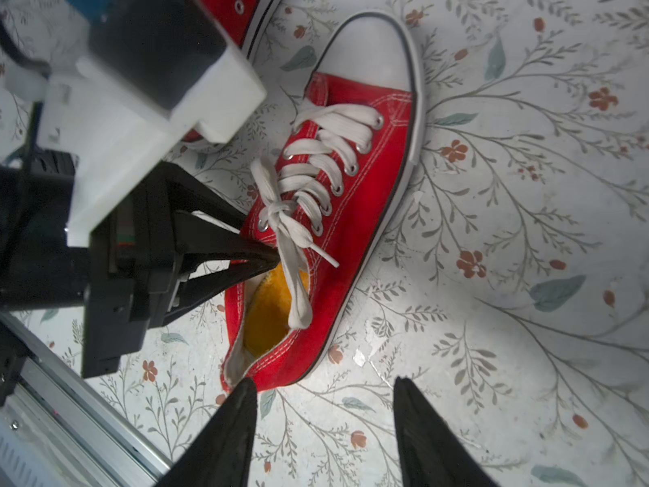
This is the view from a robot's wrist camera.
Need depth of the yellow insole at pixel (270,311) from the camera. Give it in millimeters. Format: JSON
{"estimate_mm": 191}
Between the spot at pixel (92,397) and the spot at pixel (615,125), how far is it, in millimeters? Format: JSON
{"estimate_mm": 478}
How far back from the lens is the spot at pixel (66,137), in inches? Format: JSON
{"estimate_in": 4.0}
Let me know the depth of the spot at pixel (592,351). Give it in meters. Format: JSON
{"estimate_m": 0.163}
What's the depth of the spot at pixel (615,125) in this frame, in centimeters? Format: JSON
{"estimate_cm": 16.7}
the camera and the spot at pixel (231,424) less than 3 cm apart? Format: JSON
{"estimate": false}
